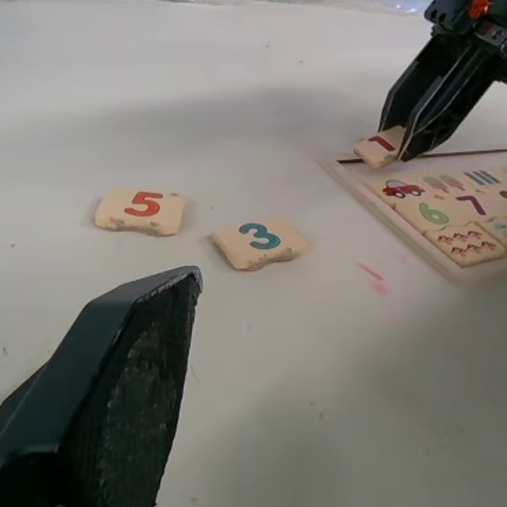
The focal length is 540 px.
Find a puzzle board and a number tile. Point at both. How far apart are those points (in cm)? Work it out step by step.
Puzzle board: pixel (478, 211), depth ≈ 30.9 cm
Number tile: pixel (154, 213), depth ≈ 23.6 cm
Offset in the image plane ≈ 16.2 cm
Depth offset = 30.9 − 23.6 = 7.3 cm
Total distance = √(offset in the image plane² + depth offset²) = √(16.2² + 7.3²) = 17.8 cm
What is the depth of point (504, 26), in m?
0.285
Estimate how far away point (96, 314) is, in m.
0.072
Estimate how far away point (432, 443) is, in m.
0.170
